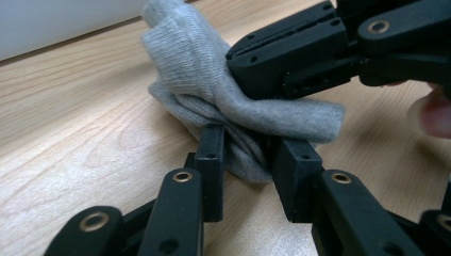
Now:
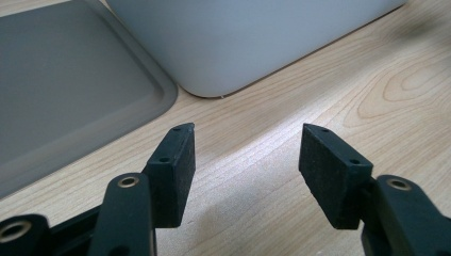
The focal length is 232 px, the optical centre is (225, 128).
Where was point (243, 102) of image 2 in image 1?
out of view
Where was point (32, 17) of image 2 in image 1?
out of view
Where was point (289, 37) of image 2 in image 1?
out of view
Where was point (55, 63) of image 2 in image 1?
out of view
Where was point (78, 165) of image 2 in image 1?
out of view
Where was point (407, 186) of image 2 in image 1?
on the gripper
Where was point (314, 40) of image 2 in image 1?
[77, 14]
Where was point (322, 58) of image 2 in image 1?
[106, 44]
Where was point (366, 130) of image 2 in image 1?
[118, 171]
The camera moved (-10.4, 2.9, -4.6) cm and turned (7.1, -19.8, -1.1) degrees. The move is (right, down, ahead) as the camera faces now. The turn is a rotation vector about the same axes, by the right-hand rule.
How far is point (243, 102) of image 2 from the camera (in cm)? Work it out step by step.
Same point in image 1: out of view, so can't triangulate
Depth: about 16.9 cm
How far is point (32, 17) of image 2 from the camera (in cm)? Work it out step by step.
Same point in image 1: out of view, so can't triangulate
Depth: about 24.7 cm
